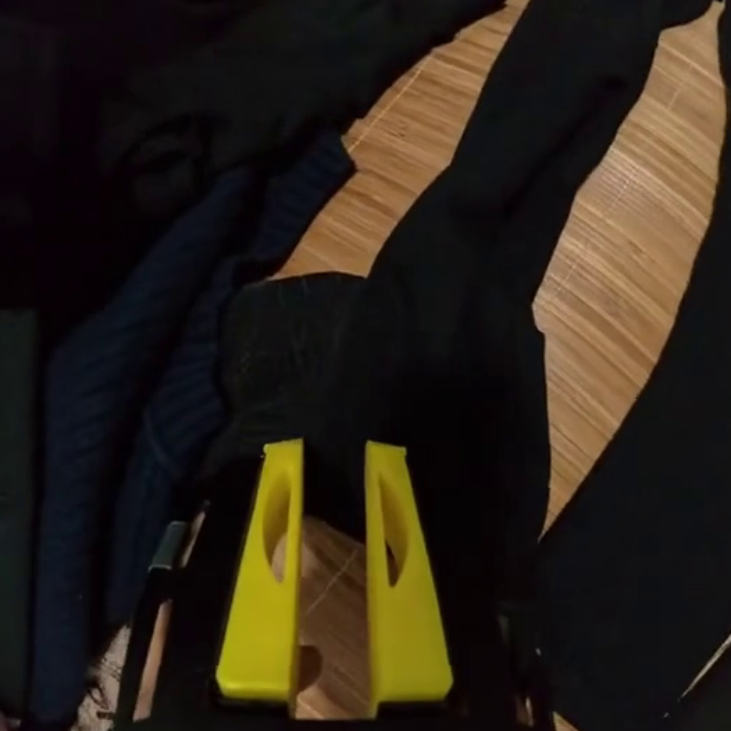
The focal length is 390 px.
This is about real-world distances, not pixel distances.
[request] Now find how far the point at (532, 544) is from the point at (22, 559).
[reply] Somewhere around 36 centimetres.
[request] Roughly how far is the point at (284, 291) from the point at (38, 387) in the actual scene?
[reply] Roughly 18 centimetres.
[request] Report the depth value at the point at (271, 104).
[reply] Somewhere near 28 centimetres.
[request] What's the z-distance of the point at (38, 387) from the camera?
[reply] It's roughly 20 centimetres from the lens.
[request] Camera-to-point at (22, 559) range?
[reply] Close to 18 centimetres.
[request] I want to know how far the point at (651, 446) is from the camera.
[reply] Depth: 23 centimetres.
[request] What's the 3D distance the point at (271, 104) to the point at (624, 367)?
[reply] About 32 centimetres.
